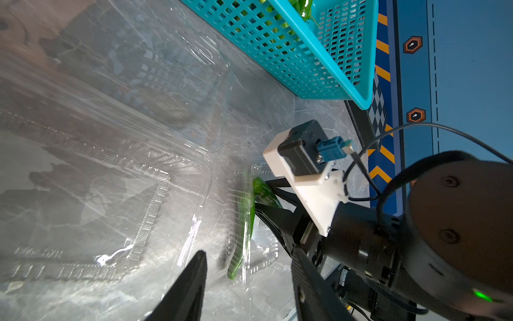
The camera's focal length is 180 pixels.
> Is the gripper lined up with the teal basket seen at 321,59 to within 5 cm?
No.
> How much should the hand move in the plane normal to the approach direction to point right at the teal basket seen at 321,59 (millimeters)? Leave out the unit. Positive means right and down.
(72, -89)
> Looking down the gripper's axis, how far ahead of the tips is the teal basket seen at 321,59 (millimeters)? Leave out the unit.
145
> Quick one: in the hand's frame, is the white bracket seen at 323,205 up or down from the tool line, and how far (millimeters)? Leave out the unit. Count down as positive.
22
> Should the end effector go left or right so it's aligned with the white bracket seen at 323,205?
right
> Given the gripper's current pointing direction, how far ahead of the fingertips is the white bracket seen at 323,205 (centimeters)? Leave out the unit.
6.6
